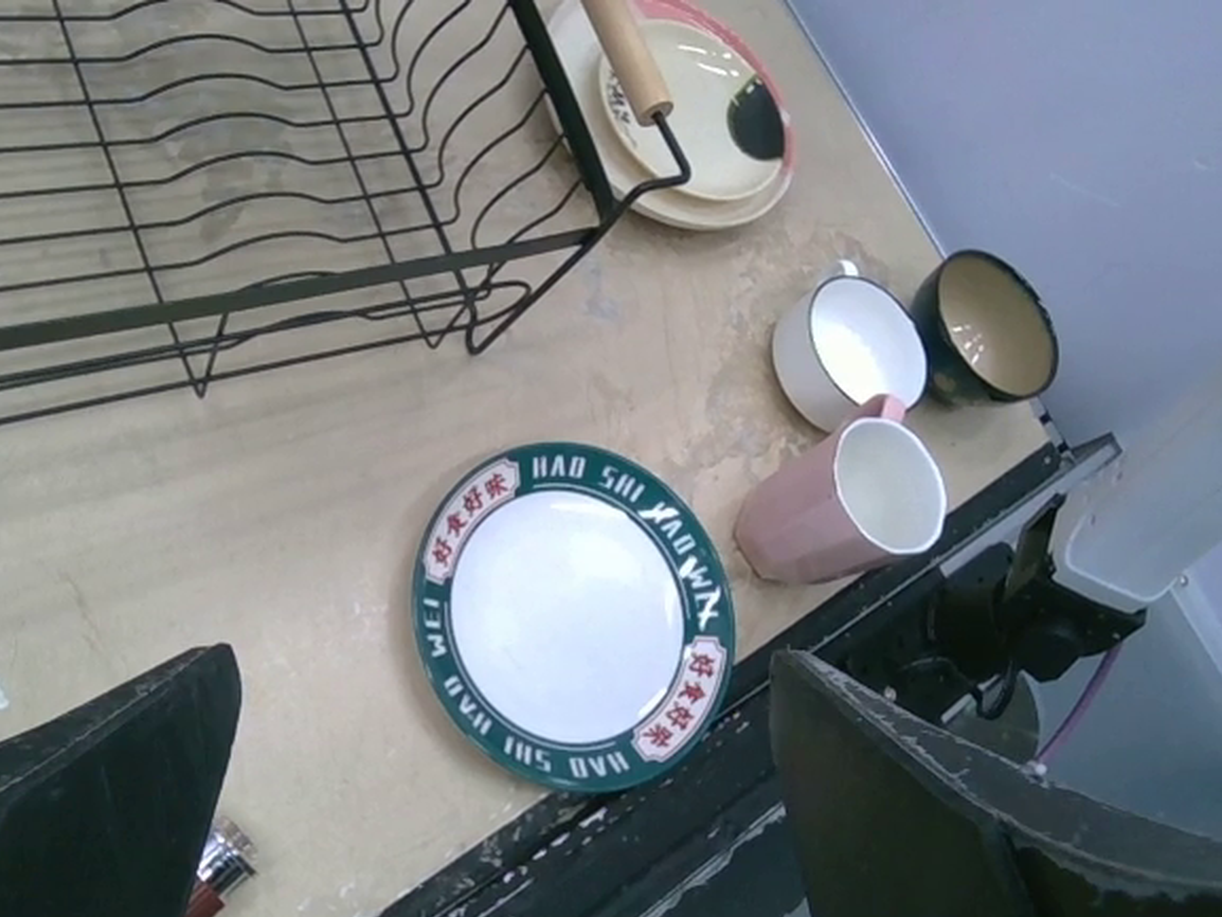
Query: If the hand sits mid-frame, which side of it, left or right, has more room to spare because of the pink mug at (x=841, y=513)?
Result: left
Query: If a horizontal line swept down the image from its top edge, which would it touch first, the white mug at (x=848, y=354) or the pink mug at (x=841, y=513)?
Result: the white mug
